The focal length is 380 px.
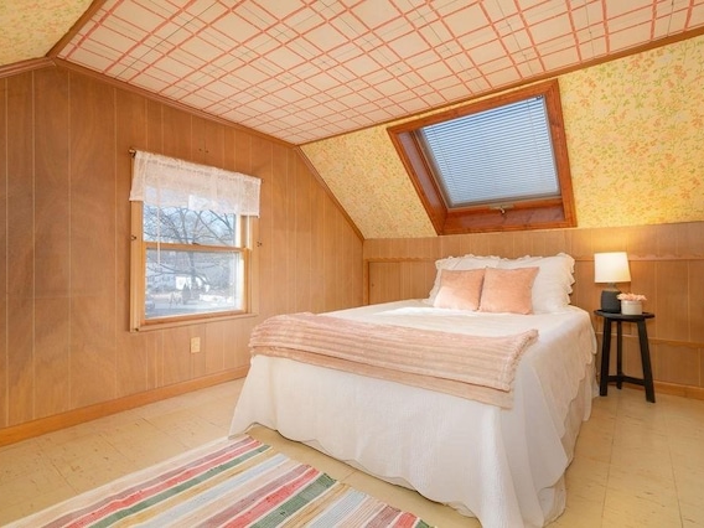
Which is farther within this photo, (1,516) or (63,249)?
(63,249)

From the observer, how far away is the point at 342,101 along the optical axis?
2.67 metres

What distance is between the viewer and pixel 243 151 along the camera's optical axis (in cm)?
322

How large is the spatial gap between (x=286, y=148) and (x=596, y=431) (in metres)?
3.21

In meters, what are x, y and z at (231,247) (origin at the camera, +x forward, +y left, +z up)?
(3.15, 0.99, 0.14)

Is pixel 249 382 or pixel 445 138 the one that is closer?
pixel 249 382

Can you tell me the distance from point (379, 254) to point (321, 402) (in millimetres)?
2582

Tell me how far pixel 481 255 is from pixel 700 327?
1614 mm

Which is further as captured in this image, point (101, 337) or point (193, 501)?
point (101, 337)

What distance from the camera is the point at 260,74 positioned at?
2.34 m

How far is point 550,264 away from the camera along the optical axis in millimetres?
2834

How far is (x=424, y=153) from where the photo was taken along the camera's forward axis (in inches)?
130

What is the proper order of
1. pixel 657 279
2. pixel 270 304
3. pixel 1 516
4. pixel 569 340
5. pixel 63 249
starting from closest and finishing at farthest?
pixel 1 516 < pixel 569 340 < pixel 63 249 < pixel 657 279 < pixel 270 304

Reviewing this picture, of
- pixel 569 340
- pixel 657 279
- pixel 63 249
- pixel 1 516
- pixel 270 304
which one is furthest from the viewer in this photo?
pixel 270 304

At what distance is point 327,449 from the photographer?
6.08ft

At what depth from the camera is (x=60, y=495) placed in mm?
1635

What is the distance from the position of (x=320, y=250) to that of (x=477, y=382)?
2735 mm

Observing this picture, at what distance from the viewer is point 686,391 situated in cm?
261

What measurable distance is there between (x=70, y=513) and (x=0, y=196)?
1.62 metres

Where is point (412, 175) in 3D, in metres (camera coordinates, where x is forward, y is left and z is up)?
(3.31, -0.53, 0.78)

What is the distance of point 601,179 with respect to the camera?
8.76ft

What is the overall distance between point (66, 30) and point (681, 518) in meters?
3.40

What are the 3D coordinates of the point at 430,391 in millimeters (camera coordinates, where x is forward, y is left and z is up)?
(1490, -312, -500)
